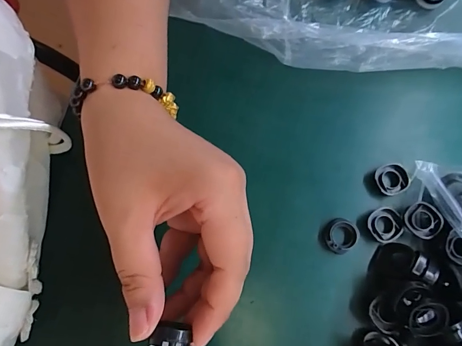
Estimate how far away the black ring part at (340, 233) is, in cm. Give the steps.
Endpoints: (320, 236), (359, 236)
Real span ≈ 3.0 cm
Apparent span = 359 - 320 = 39 px
Focal length ≈ 340 px
Depth = focal length × real span / apparent span = 340 × 3.0 / 39 = 26.2 cm
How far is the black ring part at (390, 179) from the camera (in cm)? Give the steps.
Endpoints: (373, 179), (411, 179)
Real span ≈ 3.0 cm
Apparent span = 411 - 373 = 38 px
Depth = focal length × real span / apparent span = 340 × 3.0 / 38 = 26.8 cm
